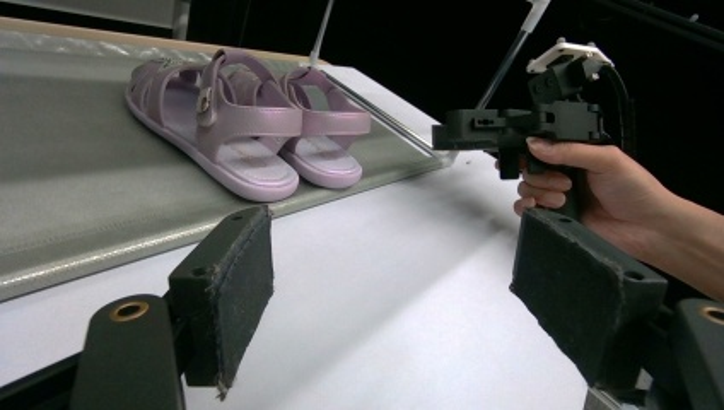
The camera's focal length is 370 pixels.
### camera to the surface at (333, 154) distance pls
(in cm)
30.5 centimetres

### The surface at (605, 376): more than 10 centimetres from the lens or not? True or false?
false

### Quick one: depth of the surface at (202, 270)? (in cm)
7.1 centimetres

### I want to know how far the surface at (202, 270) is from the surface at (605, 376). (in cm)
8.1 centimetres

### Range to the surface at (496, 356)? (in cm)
22.7 centimetres

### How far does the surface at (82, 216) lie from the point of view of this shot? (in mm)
189 millimetres

